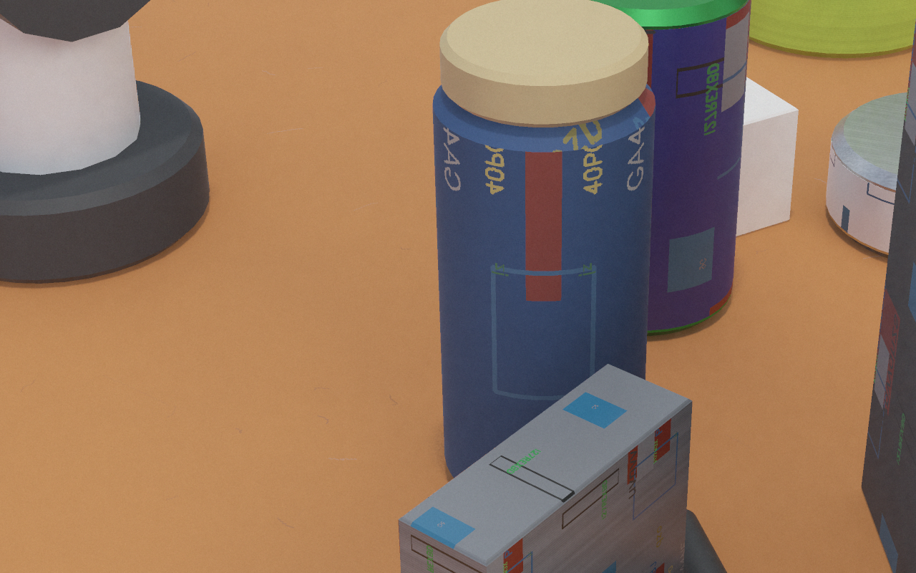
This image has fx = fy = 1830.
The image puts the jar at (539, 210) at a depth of 49.2 cm.
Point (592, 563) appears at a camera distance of 46.1 cm.
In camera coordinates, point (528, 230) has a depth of 49.6 cm.
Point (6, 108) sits 66.2 cm from the camera.
